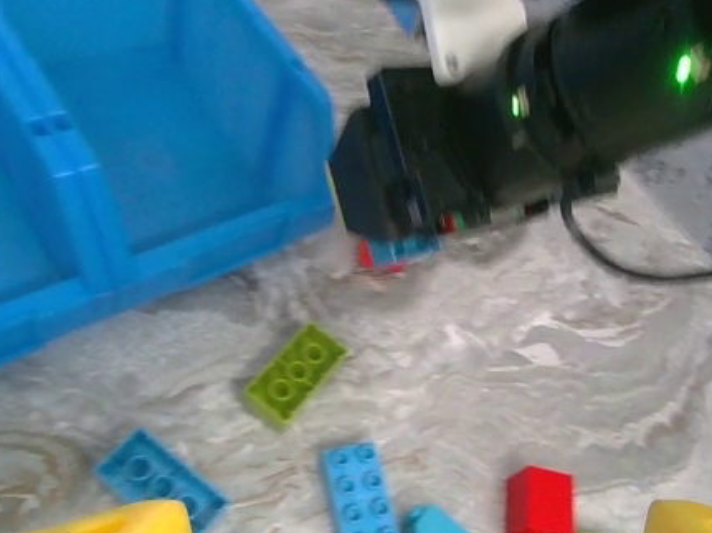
How far do you reckon pixel x=260, y=268 is from the red block at x=539, y=507?

approximately 238 mm

Please verify whether the lens is less than 910 mm from pixel x=30, y=380.

yes

Given the red block at x=539, y=507 and pixel x=260, y=268, return the one farther from the camera.

pixel x=260, y=268

